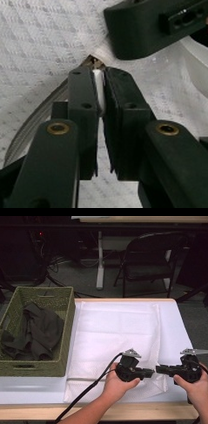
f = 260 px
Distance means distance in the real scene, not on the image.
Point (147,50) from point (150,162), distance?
6.5 cm
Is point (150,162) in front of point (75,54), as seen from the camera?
yes
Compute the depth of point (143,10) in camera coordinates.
11.2 cm
